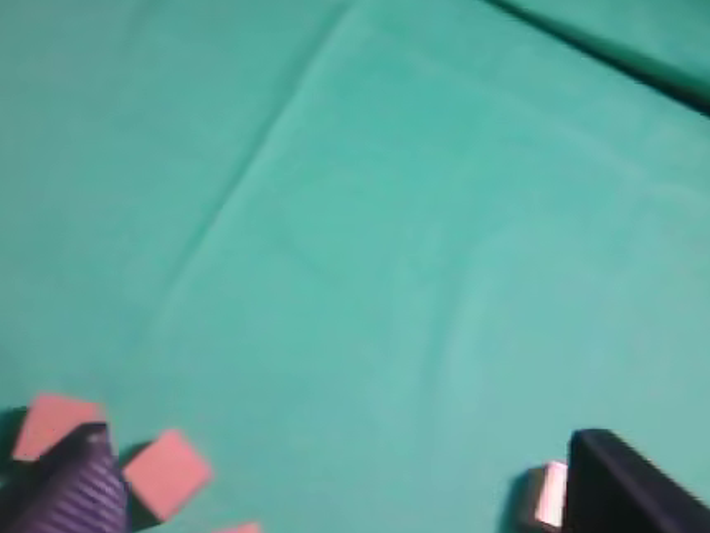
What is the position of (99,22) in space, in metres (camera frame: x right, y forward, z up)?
(-0.156, 0.491, 0.149)

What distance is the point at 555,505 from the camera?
421mm

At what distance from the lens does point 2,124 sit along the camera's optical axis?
46.0 cm

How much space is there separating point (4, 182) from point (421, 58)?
0.265 meters

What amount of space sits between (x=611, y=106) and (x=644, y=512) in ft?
1.594

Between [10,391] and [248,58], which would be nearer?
[10,391]

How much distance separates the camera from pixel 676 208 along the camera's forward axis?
1.712 ft

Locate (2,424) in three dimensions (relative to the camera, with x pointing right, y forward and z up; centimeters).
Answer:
(-17.5, 40.6, -7.9)

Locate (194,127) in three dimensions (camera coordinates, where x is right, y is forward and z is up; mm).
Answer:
(-96, 480, 83)

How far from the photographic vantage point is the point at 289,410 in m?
0.435

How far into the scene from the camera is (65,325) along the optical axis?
42.8cm

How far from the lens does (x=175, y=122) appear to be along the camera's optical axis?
47.8cm

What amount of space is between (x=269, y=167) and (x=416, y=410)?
165 mm

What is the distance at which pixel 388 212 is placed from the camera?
1.595 ft

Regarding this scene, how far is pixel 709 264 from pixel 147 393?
348mm

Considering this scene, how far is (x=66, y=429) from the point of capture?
0.381m

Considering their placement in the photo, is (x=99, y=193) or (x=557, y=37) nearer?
(x=99, y=193)

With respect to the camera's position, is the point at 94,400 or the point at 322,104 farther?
the point at 322,104

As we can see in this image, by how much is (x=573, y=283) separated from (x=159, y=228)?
0.247 meters

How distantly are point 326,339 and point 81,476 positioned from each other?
1.160 ft

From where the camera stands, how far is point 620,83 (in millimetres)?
545
